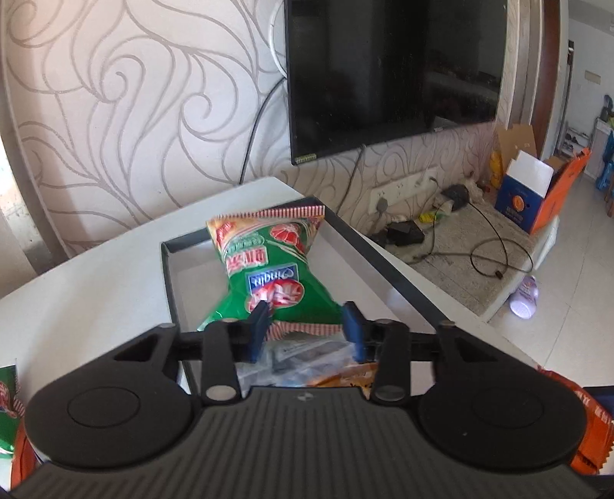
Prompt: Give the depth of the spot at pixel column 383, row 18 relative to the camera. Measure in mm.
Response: Around 411 millimeters

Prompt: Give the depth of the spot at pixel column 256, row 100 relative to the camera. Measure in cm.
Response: Around 47.3 centimeters

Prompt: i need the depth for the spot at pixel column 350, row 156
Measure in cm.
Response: Around 67.4 centimeters

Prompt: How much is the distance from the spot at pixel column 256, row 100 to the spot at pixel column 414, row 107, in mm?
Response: Around 373 millimeters

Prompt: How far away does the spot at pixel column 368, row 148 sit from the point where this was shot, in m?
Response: Around 0.696 meters

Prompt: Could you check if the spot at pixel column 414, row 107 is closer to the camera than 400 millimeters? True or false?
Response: False

